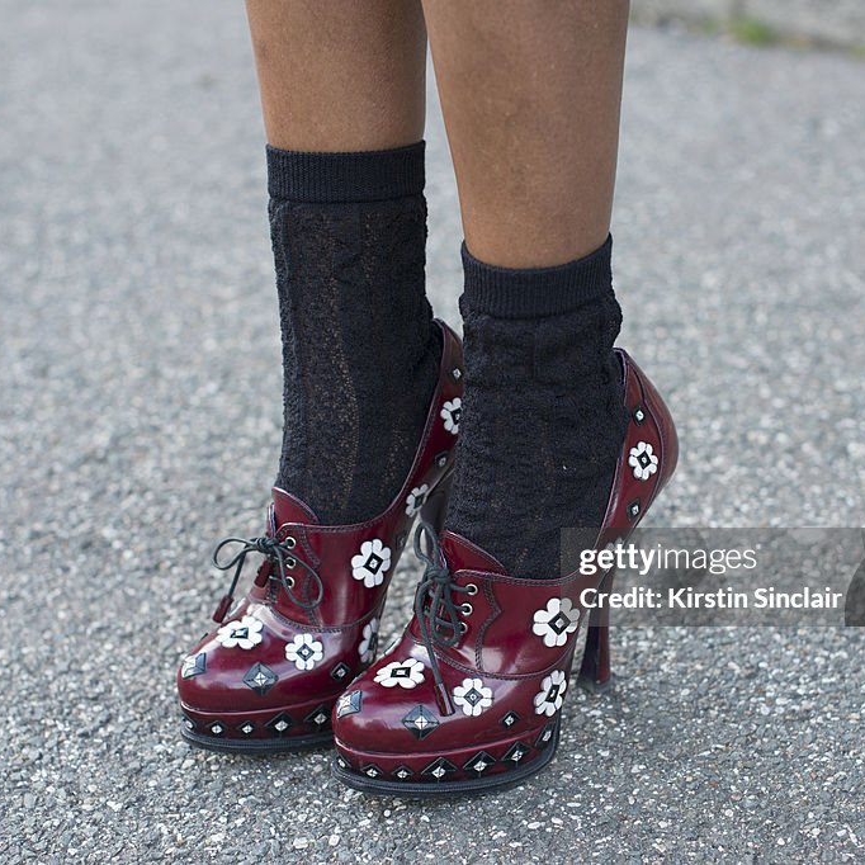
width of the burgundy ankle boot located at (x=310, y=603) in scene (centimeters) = 9.7
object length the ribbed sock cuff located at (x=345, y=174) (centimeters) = 7.7
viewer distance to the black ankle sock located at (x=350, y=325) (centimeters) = 99.1
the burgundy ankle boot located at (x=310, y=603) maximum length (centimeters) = 24.7
